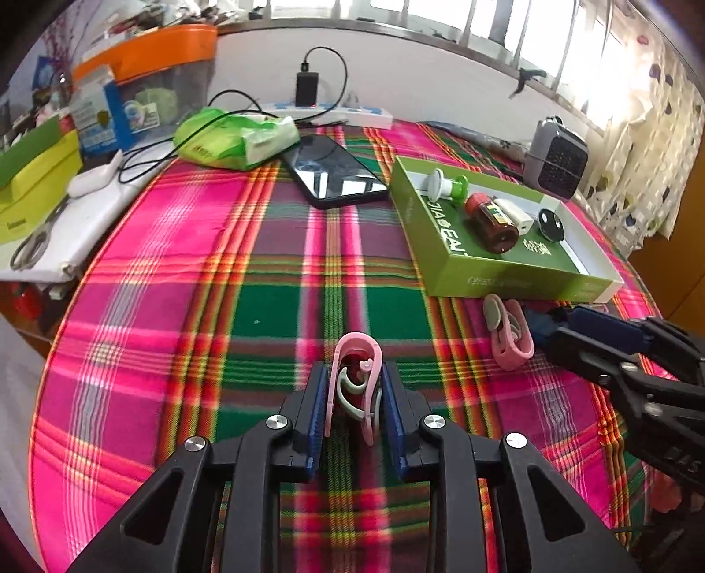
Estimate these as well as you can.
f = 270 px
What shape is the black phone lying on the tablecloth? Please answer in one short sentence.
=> The phone is a flat rectangle.
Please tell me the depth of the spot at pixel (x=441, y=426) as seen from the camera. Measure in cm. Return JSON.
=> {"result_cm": 7.4}
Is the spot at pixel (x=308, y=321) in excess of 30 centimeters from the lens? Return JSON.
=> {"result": false}
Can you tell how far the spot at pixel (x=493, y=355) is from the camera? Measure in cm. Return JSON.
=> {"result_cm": 14.7}
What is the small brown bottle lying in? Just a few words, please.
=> In the green box
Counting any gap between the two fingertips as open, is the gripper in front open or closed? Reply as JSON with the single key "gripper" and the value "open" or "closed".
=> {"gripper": "open"}
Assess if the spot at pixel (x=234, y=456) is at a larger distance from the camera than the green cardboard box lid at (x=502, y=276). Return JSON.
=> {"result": false}
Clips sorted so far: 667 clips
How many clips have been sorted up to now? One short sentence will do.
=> So far, 667 clips have been sorted.
